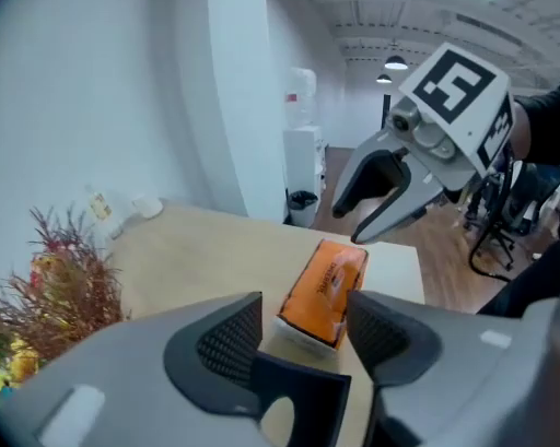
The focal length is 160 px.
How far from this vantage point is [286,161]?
1312mm

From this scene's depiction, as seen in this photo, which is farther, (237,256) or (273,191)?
(273,191)

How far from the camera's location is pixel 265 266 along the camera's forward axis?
13.32 inches

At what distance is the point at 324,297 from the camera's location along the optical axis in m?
0.20

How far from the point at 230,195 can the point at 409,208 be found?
912 mm

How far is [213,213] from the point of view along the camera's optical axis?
52.4 cm

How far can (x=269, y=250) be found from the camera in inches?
14.51

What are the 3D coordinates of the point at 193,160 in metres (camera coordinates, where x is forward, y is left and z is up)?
(0.838, 0.486, 0.340)

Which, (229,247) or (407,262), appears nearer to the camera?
(407,262)

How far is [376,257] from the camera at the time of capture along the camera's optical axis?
302 millimetres

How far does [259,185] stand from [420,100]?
97.9 cm

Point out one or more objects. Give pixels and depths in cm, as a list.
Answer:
- pack [325, 291]: 20.0 cm

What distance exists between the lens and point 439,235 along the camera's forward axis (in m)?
1.07

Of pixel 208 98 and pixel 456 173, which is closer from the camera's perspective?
pixel 456 173

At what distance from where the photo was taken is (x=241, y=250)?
38.1 cm

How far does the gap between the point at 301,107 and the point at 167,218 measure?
44.93 inches

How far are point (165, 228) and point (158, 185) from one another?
1.143 ft

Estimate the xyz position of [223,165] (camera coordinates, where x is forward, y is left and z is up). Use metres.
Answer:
(0.813, 0.295, 0.294)
